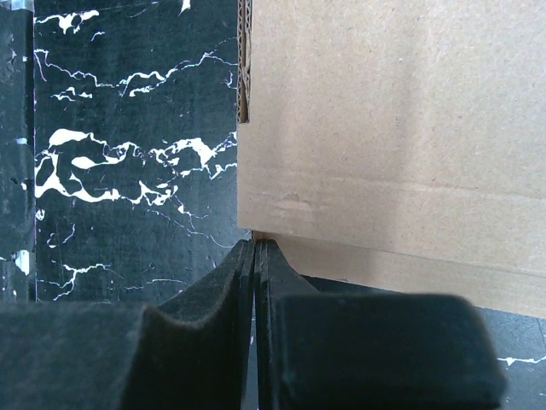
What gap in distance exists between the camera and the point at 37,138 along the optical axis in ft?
0.630

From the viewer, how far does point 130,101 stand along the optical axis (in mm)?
176

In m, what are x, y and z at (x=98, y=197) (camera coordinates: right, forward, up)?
(-0.096, 0.183, 0.006)

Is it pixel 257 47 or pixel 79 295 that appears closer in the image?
pixel 257 47

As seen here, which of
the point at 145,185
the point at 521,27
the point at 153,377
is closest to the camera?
the point at 153,377

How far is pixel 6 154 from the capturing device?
0.657ft

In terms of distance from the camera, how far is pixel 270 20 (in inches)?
4.06

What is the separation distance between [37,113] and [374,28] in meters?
0.190

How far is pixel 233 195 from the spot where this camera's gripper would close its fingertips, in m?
0.029

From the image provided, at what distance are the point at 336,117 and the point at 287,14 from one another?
0.114ft

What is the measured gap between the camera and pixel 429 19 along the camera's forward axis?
96mm

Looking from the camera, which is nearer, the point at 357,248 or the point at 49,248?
the point at 357,248

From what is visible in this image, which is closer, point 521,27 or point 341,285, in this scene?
point 521,27

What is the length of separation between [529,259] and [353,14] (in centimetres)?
9.7

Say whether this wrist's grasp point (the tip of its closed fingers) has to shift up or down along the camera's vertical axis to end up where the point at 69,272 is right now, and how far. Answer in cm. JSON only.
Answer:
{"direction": "down", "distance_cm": 2.0}

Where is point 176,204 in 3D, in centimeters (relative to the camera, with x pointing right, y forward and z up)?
(-5.0, 17.1, 0.2)

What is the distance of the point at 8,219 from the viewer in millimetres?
203

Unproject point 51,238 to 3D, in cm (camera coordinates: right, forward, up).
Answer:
(-12.8, 19.2, -1.8)

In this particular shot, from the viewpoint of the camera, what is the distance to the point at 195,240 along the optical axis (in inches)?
6.66

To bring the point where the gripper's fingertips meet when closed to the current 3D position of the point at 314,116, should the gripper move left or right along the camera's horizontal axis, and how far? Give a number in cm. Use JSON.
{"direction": "right", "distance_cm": 2.2}

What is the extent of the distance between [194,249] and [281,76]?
9.8 cm

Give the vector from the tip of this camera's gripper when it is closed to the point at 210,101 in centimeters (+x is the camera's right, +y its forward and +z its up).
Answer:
(-2.3, 1.5, 6.9)

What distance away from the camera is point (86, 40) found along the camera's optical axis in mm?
181

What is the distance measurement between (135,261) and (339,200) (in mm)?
118

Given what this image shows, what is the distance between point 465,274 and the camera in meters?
0.130

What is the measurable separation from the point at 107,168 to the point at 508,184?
181 mm

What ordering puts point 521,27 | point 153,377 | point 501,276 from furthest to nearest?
point 501,276 → point 521,27 → point 153,377
